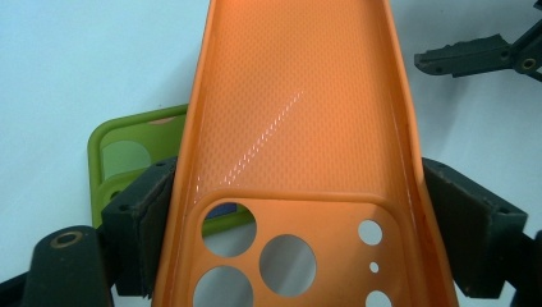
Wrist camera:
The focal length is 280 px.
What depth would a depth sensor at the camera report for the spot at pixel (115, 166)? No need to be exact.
6 in
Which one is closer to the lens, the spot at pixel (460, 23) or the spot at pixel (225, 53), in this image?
the spot at pixel (225, 53)
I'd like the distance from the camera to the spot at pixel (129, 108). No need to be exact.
7 in
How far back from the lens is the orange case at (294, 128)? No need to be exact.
4 in
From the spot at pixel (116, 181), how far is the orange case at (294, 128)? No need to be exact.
4 in
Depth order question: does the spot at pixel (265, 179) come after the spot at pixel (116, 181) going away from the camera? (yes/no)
no
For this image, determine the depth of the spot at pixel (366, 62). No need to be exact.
4 in
